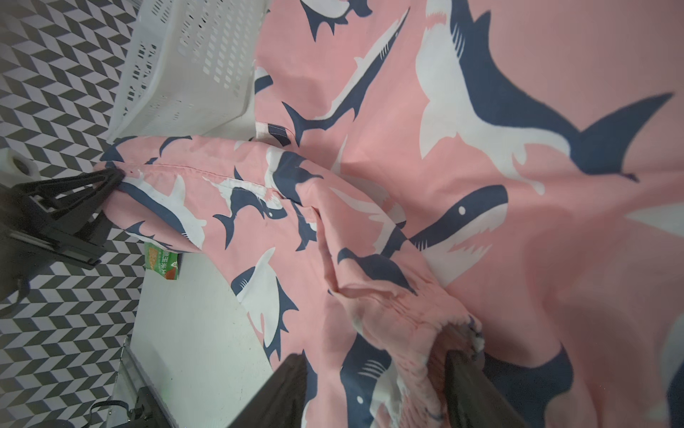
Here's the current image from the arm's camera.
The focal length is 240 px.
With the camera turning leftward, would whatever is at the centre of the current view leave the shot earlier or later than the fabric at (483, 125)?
later
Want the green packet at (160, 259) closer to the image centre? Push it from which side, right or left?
left
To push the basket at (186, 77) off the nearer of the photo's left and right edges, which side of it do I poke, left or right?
right
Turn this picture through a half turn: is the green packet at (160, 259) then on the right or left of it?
right
